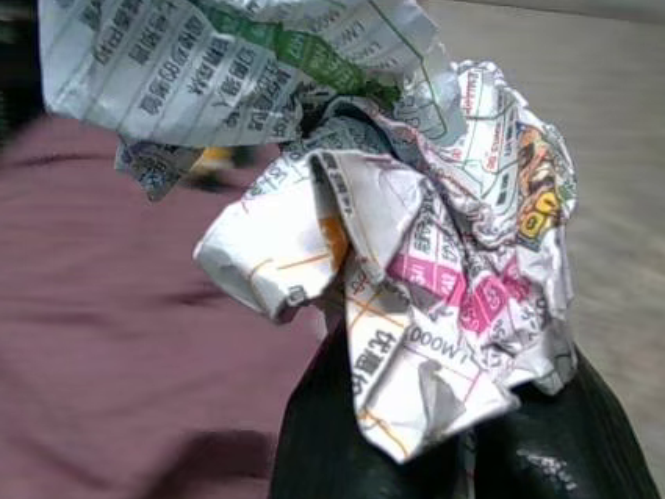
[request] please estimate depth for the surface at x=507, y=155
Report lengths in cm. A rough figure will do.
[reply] 8 cm
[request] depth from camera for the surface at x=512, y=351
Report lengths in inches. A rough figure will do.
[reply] 3 in
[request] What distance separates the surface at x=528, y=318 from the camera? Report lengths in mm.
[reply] 70 mm
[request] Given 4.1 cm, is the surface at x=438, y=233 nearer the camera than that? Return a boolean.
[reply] false
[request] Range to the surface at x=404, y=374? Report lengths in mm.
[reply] 64 mm
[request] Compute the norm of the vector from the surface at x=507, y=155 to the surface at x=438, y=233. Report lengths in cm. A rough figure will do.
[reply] 2 cm
